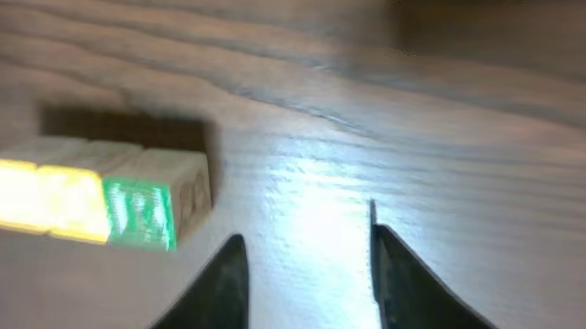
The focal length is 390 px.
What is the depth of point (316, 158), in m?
0.153
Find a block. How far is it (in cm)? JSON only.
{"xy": [156, 188], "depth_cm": 14.0}
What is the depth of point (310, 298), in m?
0.174
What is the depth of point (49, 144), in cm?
17.5
